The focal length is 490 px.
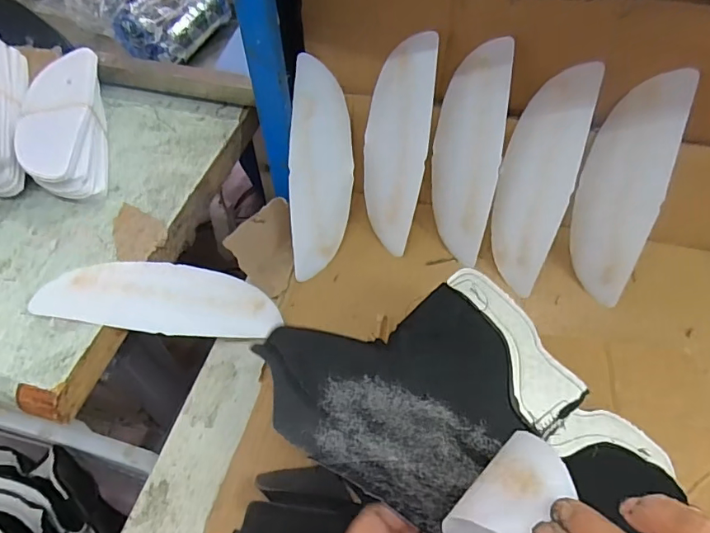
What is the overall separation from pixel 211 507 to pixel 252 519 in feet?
0.14

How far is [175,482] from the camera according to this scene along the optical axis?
1.364 feet

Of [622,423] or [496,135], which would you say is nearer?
[622,423]

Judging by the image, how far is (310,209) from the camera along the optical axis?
1.677 ft

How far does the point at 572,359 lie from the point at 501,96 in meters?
0.26

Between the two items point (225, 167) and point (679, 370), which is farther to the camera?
point (225, 167)

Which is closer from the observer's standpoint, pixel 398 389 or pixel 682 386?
pixel 398 389

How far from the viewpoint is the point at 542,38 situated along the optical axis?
41.6 centimetres

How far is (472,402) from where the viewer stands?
1.173 ft

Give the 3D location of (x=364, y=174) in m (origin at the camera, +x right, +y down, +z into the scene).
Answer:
(0.011, -0.100, 0.533)

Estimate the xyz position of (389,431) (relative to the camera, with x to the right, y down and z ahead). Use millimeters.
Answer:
(24, 112, 333)

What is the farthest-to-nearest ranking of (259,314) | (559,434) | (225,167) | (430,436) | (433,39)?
(225,167) → (259,314) → (433,39) → (559,434) → (430,436)

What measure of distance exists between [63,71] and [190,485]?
19.89 inches

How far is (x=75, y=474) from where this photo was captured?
556 mm

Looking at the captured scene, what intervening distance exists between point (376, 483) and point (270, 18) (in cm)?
35.7

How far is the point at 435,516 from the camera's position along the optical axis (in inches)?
11.48

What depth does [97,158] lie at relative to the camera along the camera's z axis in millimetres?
549

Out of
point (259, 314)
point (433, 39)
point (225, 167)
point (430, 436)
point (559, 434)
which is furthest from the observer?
point (225, 167)

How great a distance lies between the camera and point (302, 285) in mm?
520

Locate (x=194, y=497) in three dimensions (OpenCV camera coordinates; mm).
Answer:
(-134, 192, 407)

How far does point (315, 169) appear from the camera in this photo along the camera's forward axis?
0.51 m

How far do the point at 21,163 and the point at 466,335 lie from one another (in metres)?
0.48

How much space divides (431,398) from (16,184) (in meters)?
0.48
